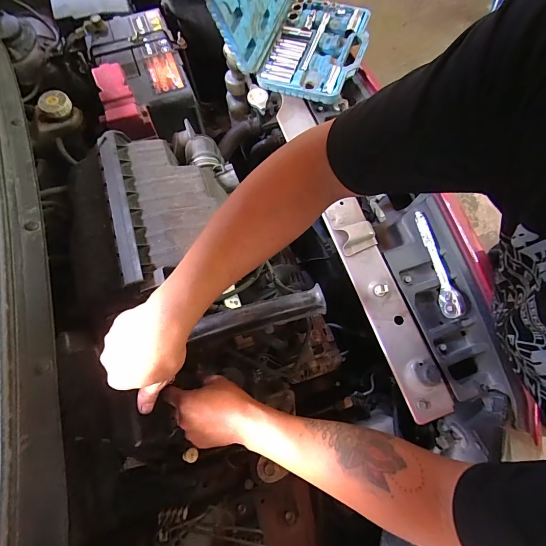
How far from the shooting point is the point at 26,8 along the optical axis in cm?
69.3

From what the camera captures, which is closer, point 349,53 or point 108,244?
point 108,244

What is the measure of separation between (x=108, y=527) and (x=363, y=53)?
1.067 m

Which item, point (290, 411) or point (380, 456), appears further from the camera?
point (290, 411)

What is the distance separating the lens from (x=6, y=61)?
576 millimetres

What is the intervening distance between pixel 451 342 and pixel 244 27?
2.231 ft

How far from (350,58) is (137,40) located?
17.20 inches

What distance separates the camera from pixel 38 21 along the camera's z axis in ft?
2.276

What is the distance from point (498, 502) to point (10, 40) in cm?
104.5

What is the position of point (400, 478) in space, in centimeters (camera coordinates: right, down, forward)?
(12.2, 19.7, 31.0)

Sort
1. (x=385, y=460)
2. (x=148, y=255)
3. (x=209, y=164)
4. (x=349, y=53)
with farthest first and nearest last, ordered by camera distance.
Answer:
(x=349, y=53), (x=209, y=164), (x=148, y=255), (x=385, y=460)

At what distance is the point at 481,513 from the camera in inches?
9.88

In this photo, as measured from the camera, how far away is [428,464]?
1.034 feet

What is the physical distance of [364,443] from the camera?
34.5 centimetres

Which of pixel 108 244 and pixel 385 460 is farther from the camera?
pixel 108 244

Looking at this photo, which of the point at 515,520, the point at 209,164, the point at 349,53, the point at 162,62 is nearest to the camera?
the point at 515,520

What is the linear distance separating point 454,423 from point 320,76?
0.693 metres

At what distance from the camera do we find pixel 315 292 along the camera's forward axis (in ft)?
1.635

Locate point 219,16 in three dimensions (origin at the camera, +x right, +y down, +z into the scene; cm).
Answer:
(-9.3, -44.2, 55.6)

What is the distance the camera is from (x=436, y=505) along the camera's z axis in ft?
0.942

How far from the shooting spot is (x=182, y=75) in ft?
2.037

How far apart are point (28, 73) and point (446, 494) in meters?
0.994

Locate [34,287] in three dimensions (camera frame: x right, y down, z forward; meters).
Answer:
(-0.299, 0.018, 0.406)
